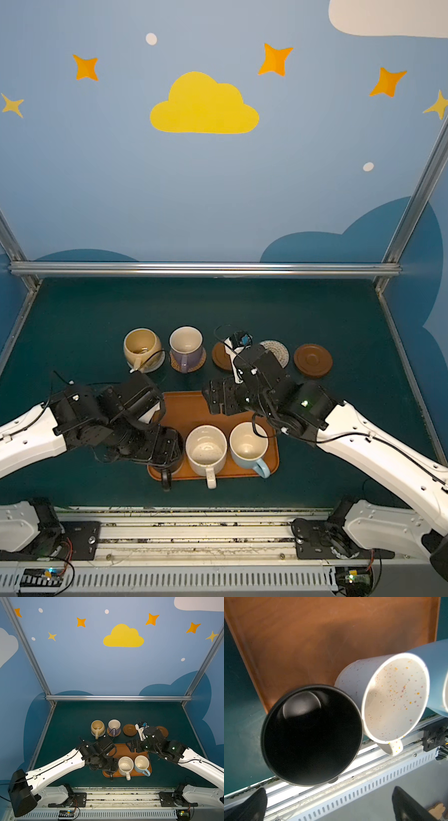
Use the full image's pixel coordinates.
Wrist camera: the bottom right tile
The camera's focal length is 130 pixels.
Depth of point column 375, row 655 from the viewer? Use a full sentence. Along the camera's viewing axis, point column 375, row 655 is 22 cm out.
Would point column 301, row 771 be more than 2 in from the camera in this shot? Yes
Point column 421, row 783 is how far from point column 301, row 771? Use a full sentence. As the crow flies, point column 301, row 771 to point column 421, row 783 is 44 cm.
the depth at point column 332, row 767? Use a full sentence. The z-distance from the camera to point column 332, row 767 is 13 cm.
